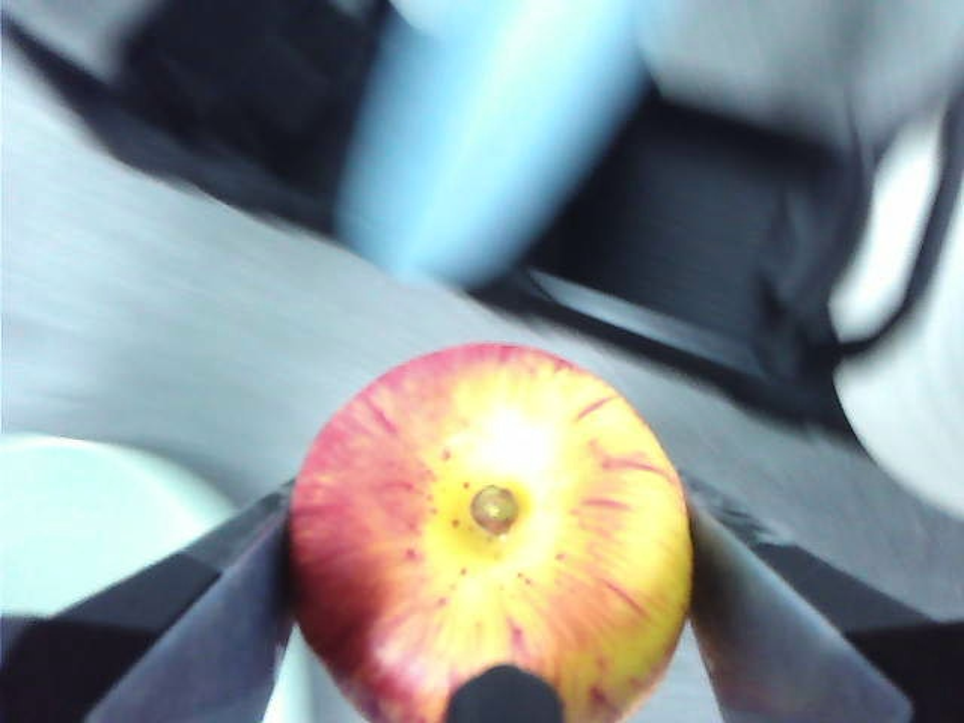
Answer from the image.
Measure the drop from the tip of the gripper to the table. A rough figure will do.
I'd estimate 10 centimeters.

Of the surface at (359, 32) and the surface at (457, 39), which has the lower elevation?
The surface at (359, 32) is lower.

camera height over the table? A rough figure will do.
The camera is at 23 centimeters.

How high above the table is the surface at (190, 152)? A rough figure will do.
Its height is 2 centimeters.

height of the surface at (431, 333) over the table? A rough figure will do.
Its height is 0 centimeters.

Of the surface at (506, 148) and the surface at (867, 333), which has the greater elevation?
The surface at (506, 148) is higher.

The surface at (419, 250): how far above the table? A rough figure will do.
Its height is 8 centimeters.

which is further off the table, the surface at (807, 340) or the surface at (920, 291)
It's the surface at (920, 291).

